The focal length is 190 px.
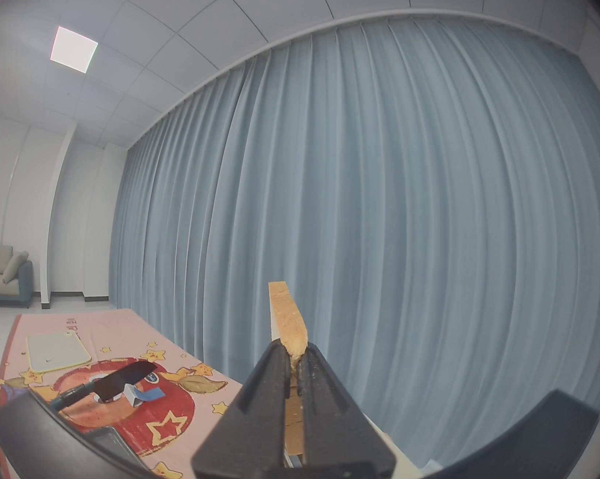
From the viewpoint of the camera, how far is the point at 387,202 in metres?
0.756

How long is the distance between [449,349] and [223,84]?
101.15 inches

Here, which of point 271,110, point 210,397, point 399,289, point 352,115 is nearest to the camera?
point 210,397

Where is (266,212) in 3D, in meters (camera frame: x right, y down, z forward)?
(-0.182, -0.147, 1.009)

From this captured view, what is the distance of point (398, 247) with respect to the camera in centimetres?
73.9

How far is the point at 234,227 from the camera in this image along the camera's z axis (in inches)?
43.19

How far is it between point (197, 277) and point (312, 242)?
0.872 meters

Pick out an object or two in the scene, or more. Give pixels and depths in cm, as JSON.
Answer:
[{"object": "bread", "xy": [287, 322], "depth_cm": 9.6}]

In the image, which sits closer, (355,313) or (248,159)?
(355,313)

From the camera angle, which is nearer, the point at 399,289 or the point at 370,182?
the point at 399,289

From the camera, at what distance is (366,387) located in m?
0.679

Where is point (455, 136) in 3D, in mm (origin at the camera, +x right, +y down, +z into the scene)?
(705, -469, 655)

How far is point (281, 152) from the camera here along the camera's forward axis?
104.2 centimetres

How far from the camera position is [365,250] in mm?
803

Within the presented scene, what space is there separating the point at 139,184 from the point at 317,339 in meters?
2.854

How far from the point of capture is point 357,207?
0.846 meters

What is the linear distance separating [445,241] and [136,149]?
410.9cm

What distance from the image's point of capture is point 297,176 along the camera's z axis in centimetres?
95.3
